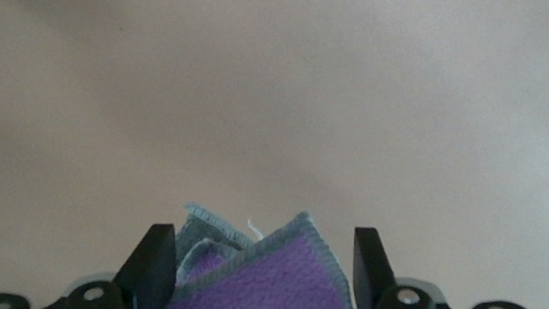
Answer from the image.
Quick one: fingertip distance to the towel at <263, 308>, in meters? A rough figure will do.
The fingertips are 0.02m from the towel at <263, 308>.

